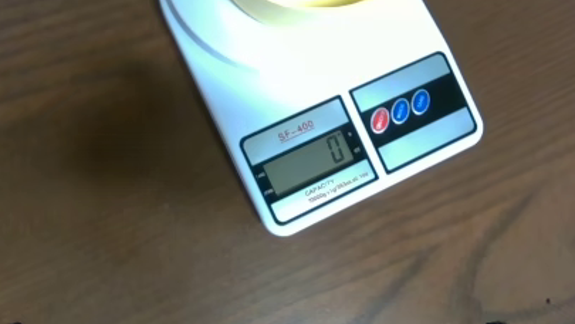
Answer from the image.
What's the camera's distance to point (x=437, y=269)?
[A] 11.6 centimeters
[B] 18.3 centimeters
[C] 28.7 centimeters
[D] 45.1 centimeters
C
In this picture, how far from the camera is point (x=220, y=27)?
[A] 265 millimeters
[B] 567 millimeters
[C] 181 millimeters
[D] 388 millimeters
A
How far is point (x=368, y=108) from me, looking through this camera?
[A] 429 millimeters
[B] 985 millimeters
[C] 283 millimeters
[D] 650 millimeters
C
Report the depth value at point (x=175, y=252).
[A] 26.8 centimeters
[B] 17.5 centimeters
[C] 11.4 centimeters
A
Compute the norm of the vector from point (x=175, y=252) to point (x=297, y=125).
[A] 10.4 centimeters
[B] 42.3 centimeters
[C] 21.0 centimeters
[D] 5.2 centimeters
A
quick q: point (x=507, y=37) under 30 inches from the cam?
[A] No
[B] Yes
B
